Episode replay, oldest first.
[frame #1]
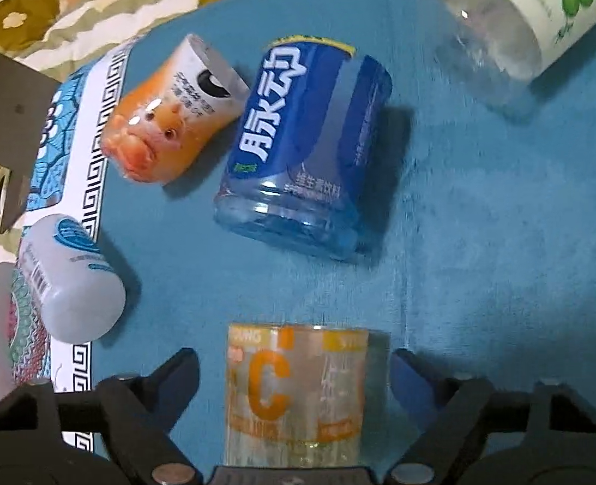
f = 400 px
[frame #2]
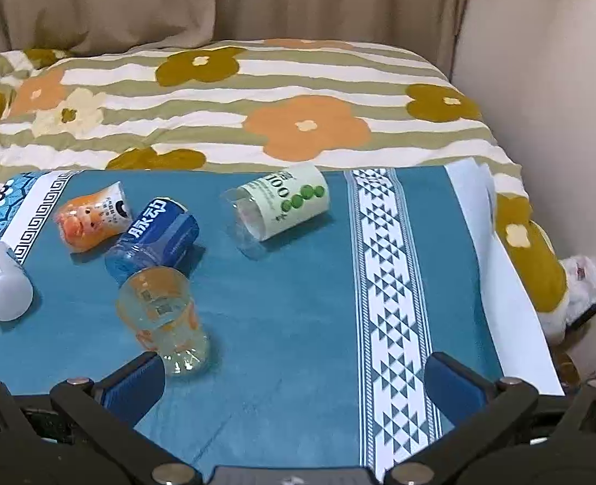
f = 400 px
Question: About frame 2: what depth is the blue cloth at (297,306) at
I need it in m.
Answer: 0.384

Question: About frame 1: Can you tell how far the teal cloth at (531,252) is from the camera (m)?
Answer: 0.159

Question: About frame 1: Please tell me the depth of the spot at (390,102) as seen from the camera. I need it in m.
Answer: 0.200

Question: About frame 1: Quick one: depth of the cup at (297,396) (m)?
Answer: 0.130

